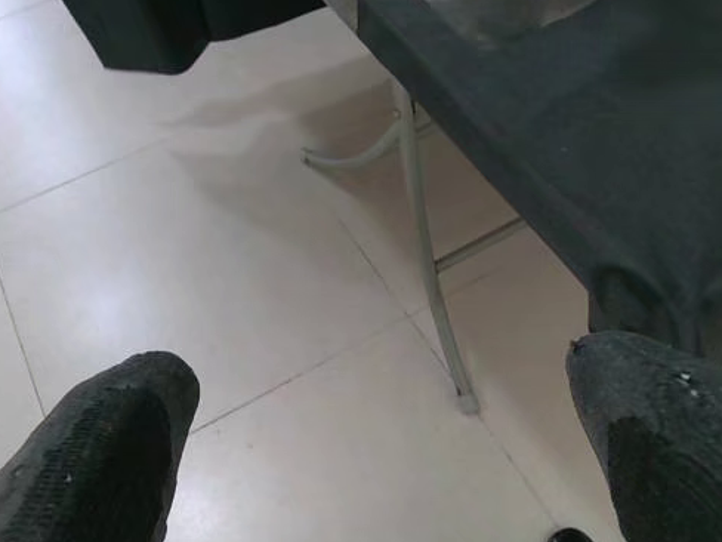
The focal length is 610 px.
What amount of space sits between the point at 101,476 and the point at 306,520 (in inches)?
32.16

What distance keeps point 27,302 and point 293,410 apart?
0.505 meters

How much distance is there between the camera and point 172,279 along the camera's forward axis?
3.341 feet

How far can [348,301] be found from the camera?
98.8 centimetres

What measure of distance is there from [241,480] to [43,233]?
1.950ft

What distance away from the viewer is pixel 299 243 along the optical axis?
104.6 centimetres

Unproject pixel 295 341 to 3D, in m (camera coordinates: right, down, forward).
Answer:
(-0.104, 0.113, 0.955)

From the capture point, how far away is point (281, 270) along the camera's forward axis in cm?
102.0

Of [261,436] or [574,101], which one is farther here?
[261,436]

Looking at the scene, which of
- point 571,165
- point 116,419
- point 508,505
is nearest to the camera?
point 116,419

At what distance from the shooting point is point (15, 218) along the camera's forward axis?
1.096 metres

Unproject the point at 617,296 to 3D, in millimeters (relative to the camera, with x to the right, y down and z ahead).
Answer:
(101, 10, 240)

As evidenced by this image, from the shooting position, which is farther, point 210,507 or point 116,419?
point 210,507

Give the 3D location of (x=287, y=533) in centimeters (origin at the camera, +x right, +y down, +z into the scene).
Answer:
(-10.0, 36.1, 80.7)

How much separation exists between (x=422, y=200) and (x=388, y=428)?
1.116ft

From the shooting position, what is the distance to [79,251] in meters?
1.054

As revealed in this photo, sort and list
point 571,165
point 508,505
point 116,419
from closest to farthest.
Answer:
point 116,419
point 571,165
point 508,505

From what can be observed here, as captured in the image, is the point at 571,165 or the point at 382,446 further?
the point at 382,446

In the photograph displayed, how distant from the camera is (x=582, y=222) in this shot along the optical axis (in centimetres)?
24.4

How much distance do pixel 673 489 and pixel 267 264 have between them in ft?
3.204

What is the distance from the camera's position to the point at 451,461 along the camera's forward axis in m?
0.850

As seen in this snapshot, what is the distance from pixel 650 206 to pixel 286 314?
2.548 feet

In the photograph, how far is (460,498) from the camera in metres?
0.825
